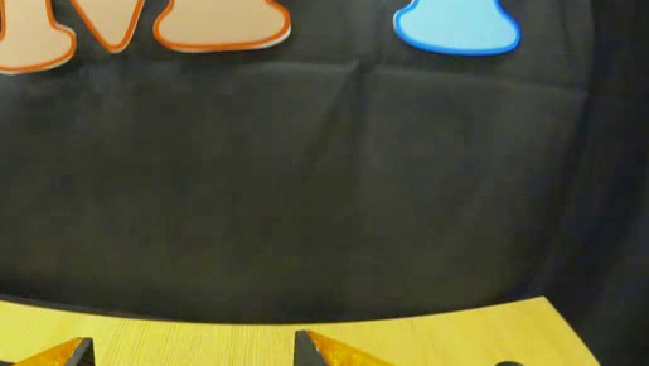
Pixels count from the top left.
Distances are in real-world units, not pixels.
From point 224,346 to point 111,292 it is 0.178 m.
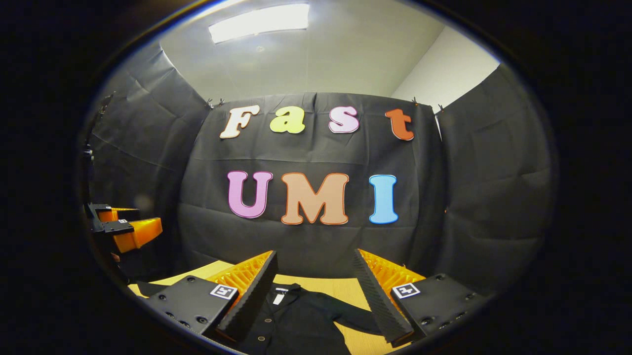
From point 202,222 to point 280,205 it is 0.594 m.
